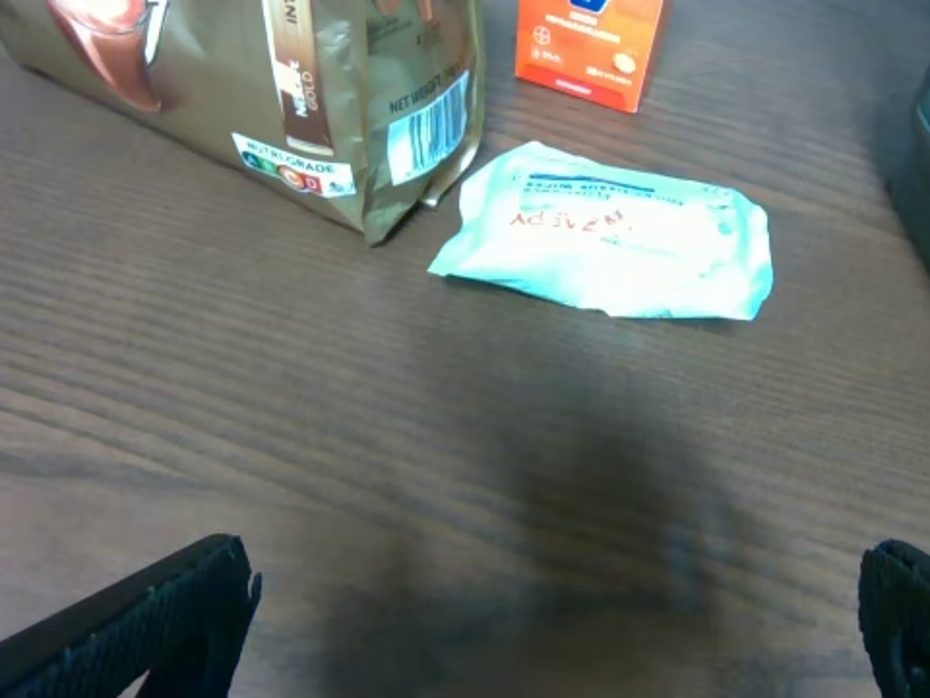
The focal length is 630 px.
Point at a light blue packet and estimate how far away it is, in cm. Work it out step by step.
Position in the image: (630, 243)
Opposite edges: (461, 202), (772, 275)
Size in the image = sqrt((772 - 461)^2 + (275 - 202)^2) = 319 px
Physical size ≈ 12.8 cm
Depth = focal length * physical size / size in the image = 630 * 12.8 / 319 = 25.3 cm
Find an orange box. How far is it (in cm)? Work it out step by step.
Position in the image: (586, 37)
Opposite edges: (519, 46), (652, 56)
Size in the image = sqrt((652 - 519)^2 + (56 - 46)^2) = 133 px
Physical size ≈ 6.7 cm
Depth = focal length * physical size / size in the image = 630 * 6.7 / 133 = 31.7 cm
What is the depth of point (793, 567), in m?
0.201
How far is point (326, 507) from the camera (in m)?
0.196
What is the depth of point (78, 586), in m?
0.175
